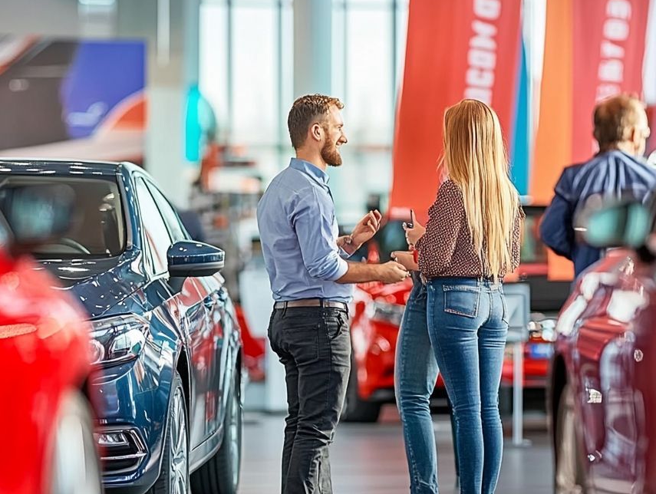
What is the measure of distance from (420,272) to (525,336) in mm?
6106

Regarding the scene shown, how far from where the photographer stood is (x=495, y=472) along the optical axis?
34.4 ft

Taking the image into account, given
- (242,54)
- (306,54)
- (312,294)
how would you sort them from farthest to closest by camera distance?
1. (242,54)
2. (306,54)
3. (312,294)

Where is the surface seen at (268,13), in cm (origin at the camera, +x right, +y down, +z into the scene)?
(-127, -497, 5111)

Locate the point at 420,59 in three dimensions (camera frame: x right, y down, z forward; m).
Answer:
(0.75, -1.52, 19.55)

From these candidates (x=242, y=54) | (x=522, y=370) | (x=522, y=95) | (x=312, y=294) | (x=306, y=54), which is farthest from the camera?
(x=242, y=54)

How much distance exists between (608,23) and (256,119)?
99.4 ft

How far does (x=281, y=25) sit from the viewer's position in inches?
2020

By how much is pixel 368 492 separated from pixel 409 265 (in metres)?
2.71

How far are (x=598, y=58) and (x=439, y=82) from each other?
1869mm

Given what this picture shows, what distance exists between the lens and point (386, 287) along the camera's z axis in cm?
1751

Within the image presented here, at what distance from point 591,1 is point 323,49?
9.70 meters

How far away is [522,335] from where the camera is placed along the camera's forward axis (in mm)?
16264

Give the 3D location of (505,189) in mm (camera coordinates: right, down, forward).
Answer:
(746, -241, 10139)

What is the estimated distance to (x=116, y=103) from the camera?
30.0 m

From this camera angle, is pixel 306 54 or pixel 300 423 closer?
pixel 300 423

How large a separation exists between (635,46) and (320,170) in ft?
38.0

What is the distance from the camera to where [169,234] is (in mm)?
11025

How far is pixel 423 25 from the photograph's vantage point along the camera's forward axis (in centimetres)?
1950

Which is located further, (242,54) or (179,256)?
(242,54)

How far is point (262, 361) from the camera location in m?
22.2

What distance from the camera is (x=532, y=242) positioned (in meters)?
18.4

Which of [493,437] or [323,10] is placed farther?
[323,10]
